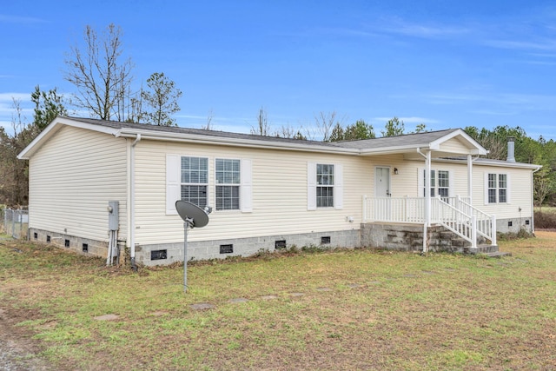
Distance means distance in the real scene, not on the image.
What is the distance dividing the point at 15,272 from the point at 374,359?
26.2 feet

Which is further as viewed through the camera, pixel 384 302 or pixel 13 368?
pixel 384 302

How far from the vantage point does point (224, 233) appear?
10.7 metres

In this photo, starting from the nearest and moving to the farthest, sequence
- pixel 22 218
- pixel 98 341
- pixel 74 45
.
1. pixel 98 341
2. pixel 22 218
3. pixel 74 45

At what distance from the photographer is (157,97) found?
1013 inches

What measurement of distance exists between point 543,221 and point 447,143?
1490 cm

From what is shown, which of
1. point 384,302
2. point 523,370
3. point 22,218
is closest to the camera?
point 523,370

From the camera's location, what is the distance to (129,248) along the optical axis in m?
9.34

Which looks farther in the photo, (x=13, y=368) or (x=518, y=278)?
(x=518, y=278)

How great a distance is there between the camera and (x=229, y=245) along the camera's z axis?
10.8 metres

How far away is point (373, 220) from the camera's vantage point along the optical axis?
13453 millimetres

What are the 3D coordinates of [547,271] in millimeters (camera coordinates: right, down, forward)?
(5599, 1785, 9492)

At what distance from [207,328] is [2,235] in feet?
47.8

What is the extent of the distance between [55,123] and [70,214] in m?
2.44

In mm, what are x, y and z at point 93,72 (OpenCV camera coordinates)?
(-9632, -5892, 23859)

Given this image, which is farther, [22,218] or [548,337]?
[22,218]

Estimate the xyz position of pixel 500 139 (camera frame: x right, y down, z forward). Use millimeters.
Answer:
(21303, -4402, 43719)

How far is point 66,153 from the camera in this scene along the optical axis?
12.2 meters

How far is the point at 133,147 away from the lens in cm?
930

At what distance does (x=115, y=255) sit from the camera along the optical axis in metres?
9.54

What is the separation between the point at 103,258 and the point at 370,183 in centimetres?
781

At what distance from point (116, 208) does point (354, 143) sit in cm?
841

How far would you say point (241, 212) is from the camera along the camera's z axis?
11.0 meters
